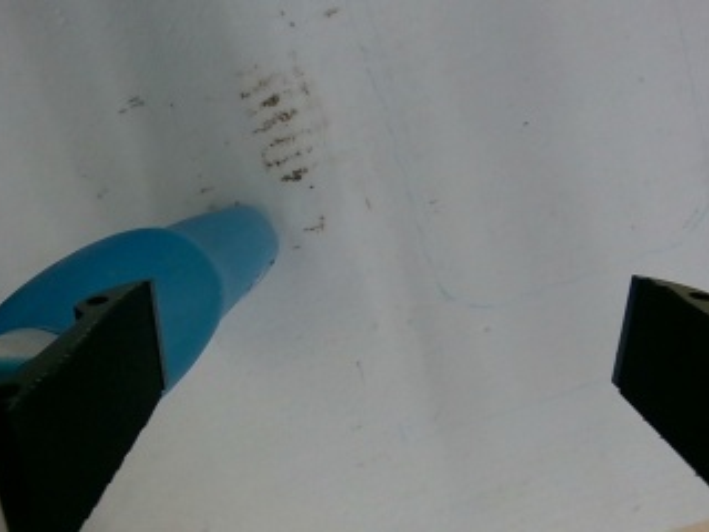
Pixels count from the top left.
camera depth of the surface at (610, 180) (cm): 29.9
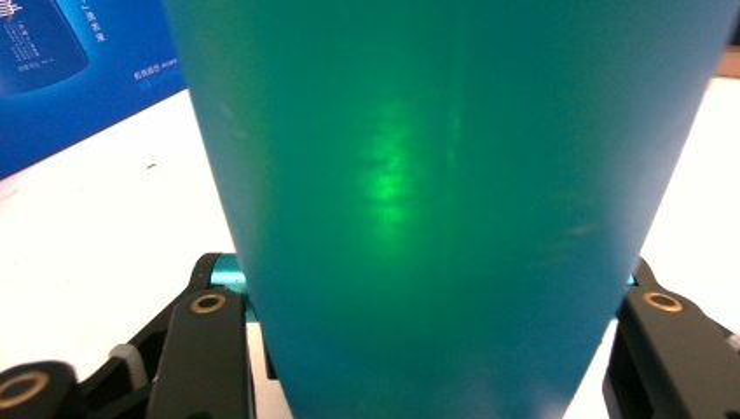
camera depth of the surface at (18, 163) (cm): 26.4
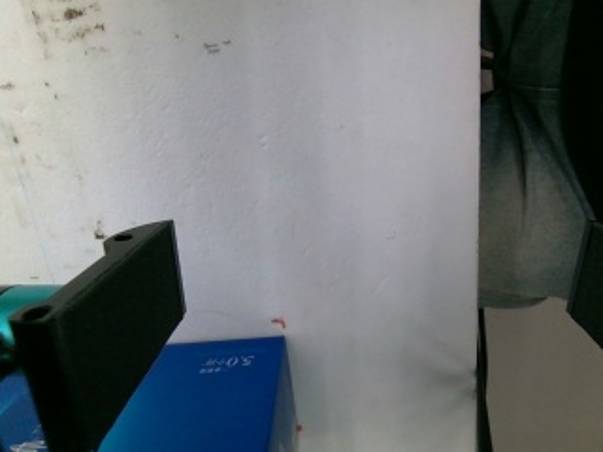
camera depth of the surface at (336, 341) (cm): 30.5
